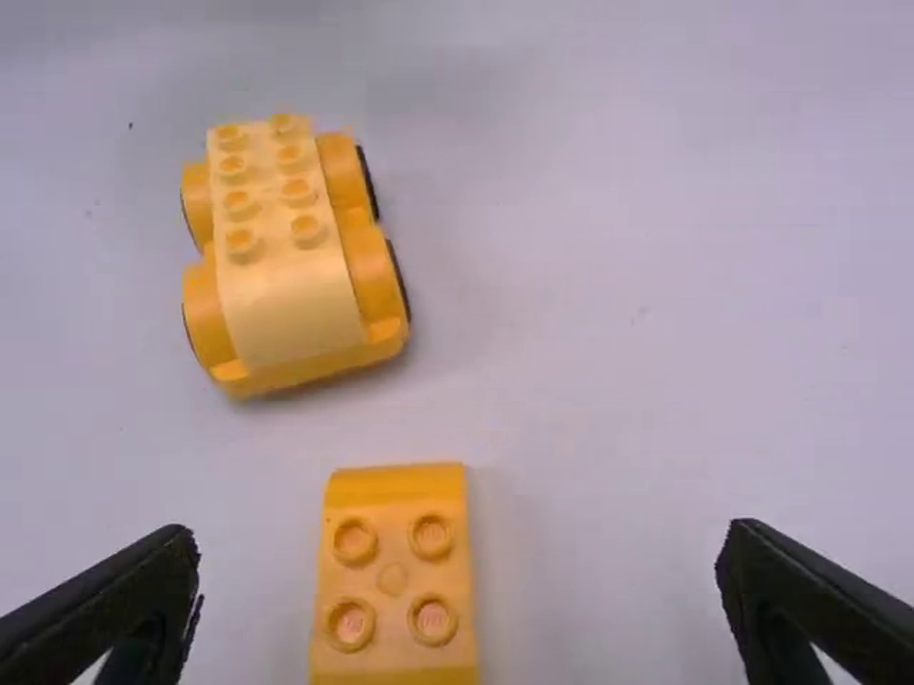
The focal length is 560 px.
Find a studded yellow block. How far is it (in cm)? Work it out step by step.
Pixel: (394, 585)
Edges: (319, 574), (471, 574)
Size in pixels = 471 - 319 = 152 px
Physical size ≈ 3.2 cm
Distance = focal length · physical size / size in pixels = 560 · 3.2 / 152 = 11.8 cm
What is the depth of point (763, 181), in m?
0.22
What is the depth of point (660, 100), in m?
0.25
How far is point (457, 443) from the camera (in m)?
0.16
